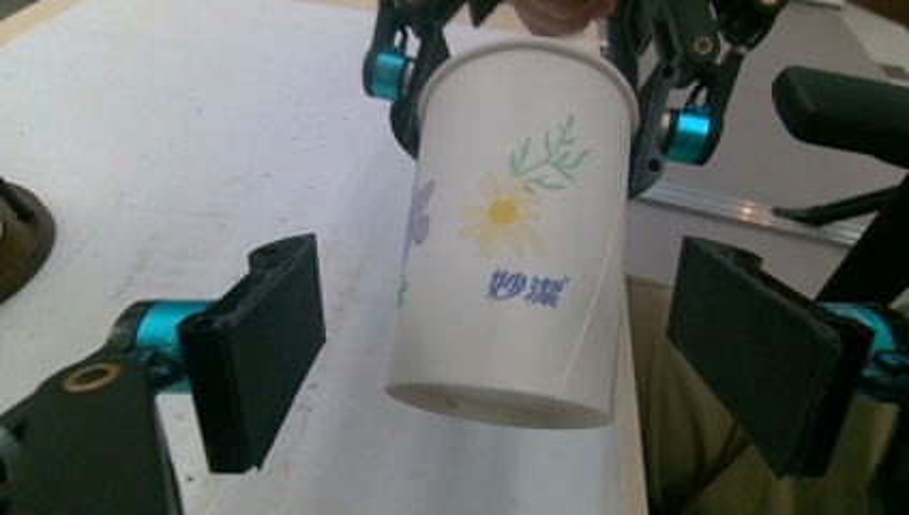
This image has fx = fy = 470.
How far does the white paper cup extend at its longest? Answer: 8.8 cm
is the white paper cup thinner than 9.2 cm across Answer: Yes
